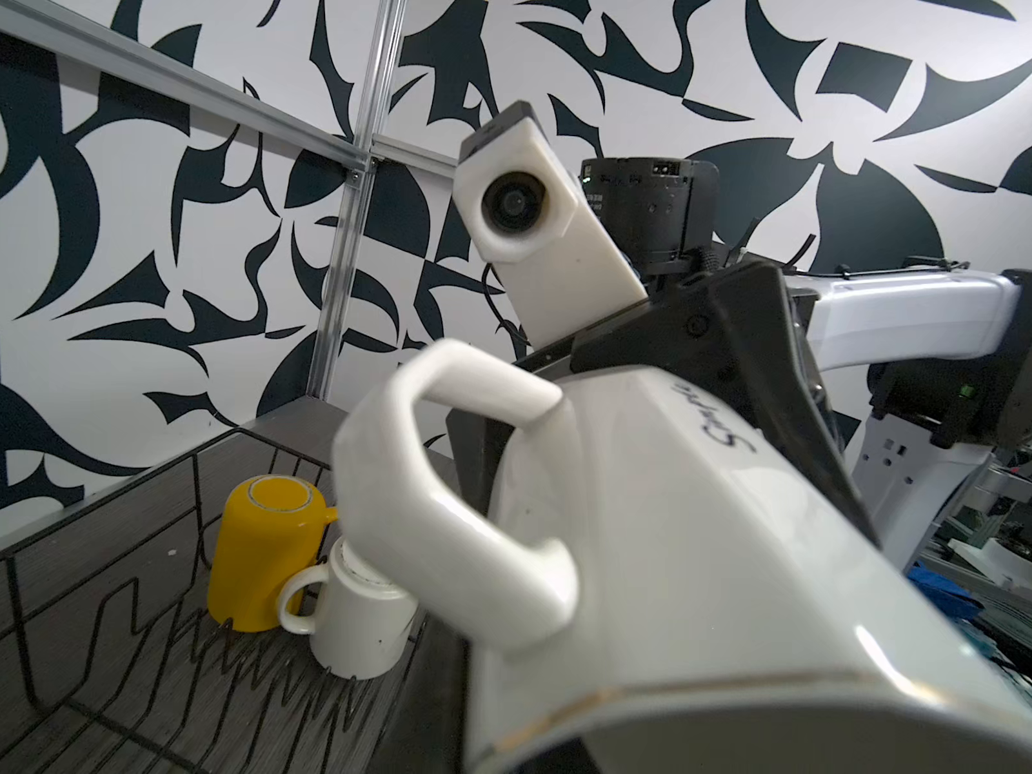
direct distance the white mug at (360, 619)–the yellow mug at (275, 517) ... 10.0 cm
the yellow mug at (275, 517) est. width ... 7.1 cm
